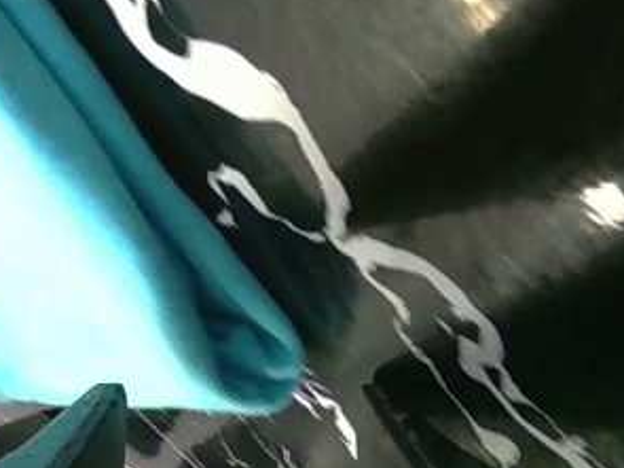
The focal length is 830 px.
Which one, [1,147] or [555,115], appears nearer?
[555,115]

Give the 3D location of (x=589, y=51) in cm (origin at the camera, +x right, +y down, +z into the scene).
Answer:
(2.7, -1.7, 8.4)

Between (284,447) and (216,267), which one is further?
(284,447)

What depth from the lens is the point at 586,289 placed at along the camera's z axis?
10.2 centimetres

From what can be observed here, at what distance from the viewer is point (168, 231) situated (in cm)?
14.4

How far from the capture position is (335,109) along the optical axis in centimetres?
11.2

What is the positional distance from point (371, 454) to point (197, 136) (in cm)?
6.0

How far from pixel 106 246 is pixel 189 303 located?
0.058 ft

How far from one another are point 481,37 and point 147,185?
0.069m

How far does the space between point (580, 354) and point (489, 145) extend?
31 millimetres

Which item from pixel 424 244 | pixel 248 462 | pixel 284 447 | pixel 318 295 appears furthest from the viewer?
pixel 248 462

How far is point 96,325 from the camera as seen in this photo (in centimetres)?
17.3

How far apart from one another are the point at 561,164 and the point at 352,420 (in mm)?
82

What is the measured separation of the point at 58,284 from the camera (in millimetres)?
175

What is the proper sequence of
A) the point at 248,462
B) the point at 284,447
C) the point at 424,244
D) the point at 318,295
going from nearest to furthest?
the point at 424,244 < the point at 318,295 < the point at 284,447 < the point at 248,462

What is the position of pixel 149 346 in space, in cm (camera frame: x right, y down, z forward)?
(-3.1, 2.2, 15.6)

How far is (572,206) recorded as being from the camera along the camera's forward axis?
0.096 m

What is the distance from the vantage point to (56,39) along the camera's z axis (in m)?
0.134

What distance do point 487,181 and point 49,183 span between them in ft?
0.245

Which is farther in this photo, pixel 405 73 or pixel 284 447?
pixel 284 447

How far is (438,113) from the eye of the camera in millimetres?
101

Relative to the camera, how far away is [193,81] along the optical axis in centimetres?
12.9

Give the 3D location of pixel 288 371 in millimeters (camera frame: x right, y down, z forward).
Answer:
(-4, 25, 152)
